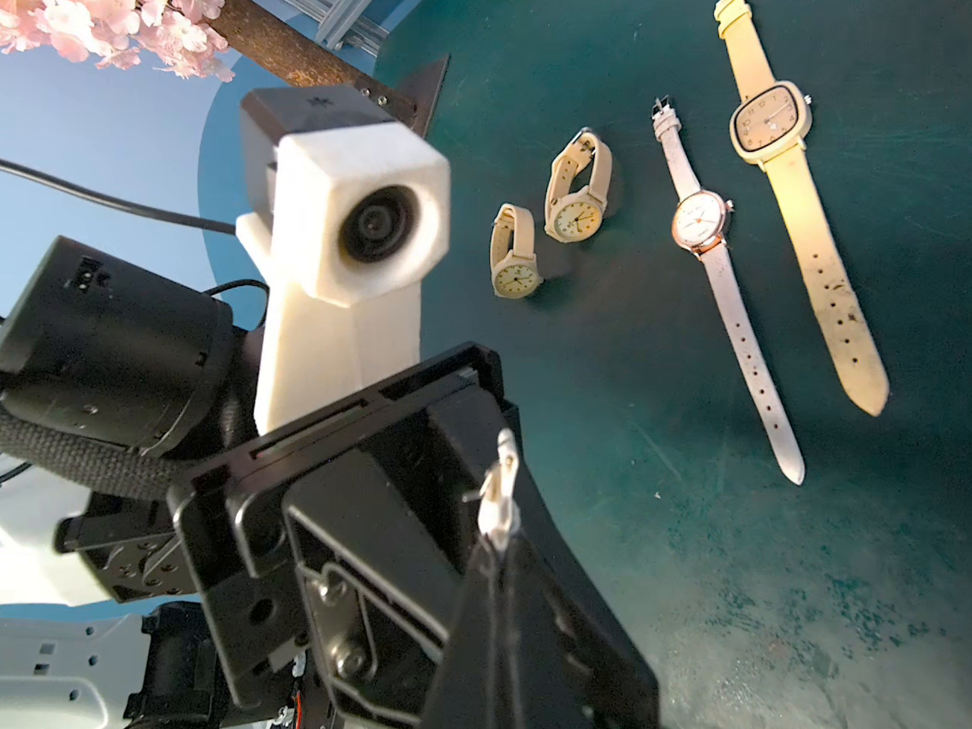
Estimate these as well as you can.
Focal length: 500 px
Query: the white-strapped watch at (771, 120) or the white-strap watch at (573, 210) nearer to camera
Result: white-strapped watch
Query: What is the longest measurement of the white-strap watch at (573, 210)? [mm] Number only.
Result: 75
